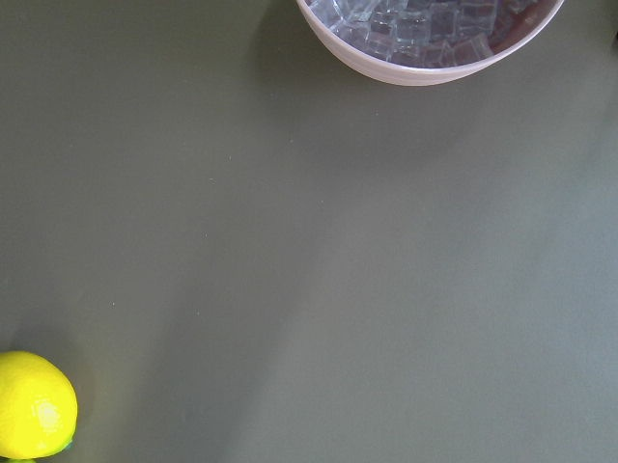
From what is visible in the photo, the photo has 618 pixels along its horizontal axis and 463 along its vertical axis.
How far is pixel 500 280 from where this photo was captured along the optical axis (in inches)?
14.62

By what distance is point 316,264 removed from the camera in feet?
1.230

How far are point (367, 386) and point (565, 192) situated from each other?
0.763ft

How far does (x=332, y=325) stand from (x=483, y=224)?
152 millimetres

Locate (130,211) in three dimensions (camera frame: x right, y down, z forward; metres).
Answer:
(-0.153, -0.016, 0.380)

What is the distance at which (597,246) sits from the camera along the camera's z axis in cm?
37.2

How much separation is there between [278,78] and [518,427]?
353 millimetres

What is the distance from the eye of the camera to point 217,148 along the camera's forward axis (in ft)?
1.257

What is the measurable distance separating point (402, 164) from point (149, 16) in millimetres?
257

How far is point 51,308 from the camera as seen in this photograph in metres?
0.376

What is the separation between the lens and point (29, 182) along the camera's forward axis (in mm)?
383

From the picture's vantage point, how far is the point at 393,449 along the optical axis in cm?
36.2

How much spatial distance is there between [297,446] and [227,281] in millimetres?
147

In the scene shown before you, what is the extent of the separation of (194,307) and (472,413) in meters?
0.245

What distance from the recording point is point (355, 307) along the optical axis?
1.220 ft

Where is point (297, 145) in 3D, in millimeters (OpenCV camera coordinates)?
(-11, -73, 382)

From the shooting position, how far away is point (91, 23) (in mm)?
393

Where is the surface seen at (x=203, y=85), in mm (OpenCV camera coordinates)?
(-93, -126, 387)
